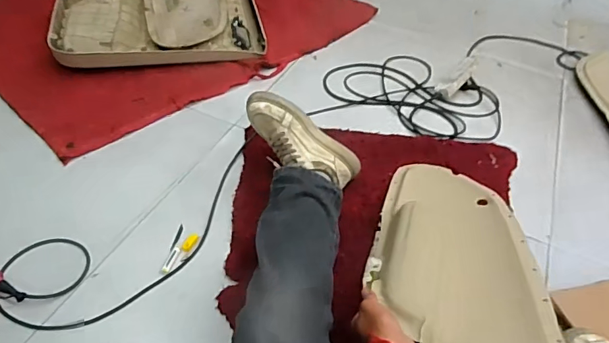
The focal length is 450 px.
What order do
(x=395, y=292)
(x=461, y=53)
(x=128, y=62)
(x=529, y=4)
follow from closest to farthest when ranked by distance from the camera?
1. (x=395, y=292)
2. (x=128, y=62)
3. (x=461, y=53)
4. (x=529, y=4)

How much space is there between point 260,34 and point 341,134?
496 mm

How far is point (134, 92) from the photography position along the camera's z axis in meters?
1.197

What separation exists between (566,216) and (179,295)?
89.6cm

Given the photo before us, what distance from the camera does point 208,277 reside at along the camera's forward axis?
32.22 inches

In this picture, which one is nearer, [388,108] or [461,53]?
[388,108]

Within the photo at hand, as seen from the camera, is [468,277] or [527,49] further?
[527,49]

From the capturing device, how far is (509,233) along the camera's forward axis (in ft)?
2.737

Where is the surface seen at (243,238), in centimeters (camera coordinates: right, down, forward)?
(-12.4, 13.6, 89.0)

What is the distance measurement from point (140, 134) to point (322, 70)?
0.579 m

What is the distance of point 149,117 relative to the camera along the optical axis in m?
1.153

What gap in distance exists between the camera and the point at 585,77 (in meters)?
1.494

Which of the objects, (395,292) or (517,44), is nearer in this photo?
(395,292)

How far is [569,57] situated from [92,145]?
1532mm

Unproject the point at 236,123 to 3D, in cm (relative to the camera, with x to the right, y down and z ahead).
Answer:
(-17.7, -12.2, 116.4)

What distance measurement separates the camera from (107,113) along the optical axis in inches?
44.49

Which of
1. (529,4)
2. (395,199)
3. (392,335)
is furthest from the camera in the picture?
(529,4)

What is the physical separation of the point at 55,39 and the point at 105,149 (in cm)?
39.7

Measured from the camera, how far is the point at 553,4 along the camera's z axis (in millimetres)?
1927

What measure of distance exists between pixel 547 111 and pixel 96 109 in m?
1.249

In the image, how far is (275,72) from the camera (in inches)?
52.69

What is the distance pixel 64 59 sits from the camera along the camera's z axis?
3.918 ft

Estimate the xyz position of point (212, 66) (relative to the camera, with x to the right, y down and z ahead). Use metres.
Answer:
(-0.269, -0.303, 1.311)
